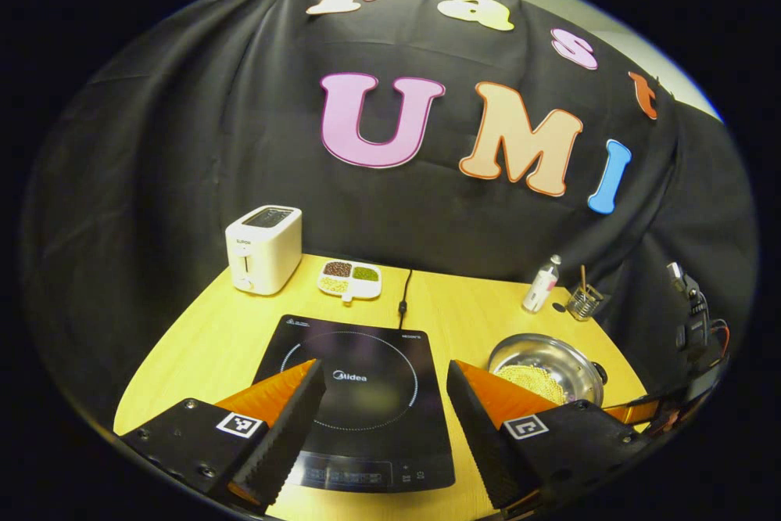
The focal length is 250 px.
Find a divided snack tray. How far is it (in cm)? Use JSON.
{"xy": [350, 280], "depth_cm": 60.6}
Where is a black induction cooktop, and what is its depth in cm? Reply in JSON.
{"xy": [364, 422], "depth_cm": 24.1}
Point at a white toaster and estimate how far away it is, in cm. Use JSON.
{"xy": [263, 235], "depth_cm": 44.9}
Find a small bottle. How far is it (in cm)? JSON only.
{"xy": [545, 282], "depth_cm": 55.6}
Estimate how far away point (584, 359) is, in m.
0.338
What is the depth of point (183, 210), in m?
0.561
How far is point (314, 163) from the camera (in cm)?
61.1
